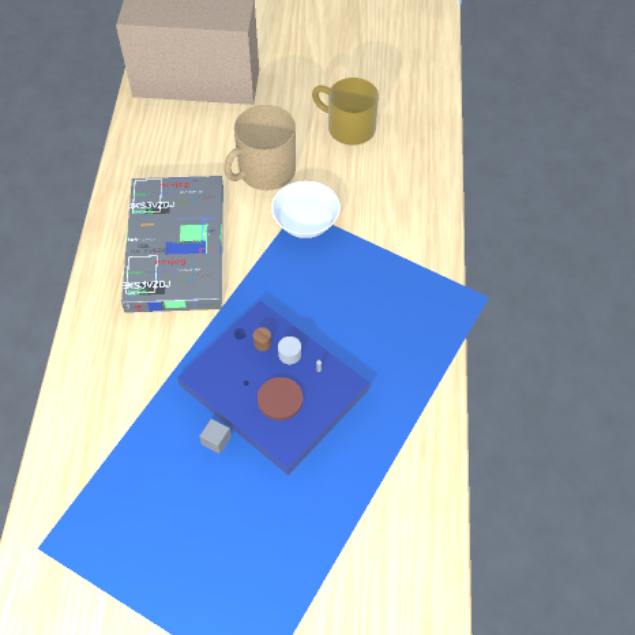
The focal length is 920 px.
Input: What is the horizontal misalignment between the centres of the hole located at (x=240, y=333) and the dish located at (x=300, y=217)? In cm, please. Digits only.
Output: 21.6
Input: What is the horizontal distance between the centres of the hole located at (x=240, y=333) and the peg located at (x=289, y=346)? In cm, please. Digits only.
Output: 7.0
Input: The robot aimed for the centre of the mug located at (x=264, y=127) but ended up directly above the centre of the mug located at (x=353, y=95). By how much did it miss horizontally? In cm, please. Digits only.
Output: 14.9
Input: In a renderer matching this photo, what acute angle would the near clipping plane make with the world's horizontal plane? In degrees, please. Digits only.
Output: 32
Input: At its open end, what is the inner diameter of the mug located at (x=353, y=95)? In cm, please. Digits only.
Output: 6.9
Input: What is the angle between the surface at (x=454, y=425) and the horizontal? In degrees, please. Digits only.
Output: 0
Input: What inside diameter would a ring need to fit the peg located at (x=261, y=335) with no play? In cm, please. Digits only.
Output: 2.2
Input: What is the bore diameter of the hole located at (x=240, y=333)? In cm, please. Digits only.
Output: 1.7
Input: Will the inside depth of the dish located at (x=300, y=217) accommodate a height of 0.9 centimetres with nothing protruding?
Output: yes
